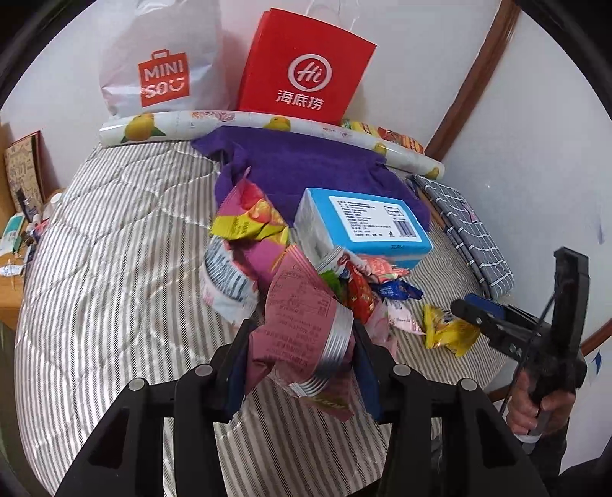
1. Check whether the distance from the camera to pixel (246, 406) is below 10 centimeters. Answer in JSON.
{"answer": false}
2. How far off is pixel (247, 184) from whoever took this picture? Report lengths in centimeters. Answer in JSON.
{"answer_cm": 21.0}
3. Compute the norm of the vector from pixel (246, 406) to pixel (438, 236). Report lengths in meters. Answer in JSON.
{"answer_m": 0.442}
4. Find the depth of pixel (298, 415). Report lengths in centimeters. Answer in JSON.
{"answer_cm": 16.2}
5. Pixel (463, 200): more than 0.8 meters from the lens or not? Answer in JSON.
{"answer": false}
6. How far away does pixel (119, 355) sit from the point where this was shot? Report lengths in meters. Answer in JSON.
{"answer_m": 0.138}
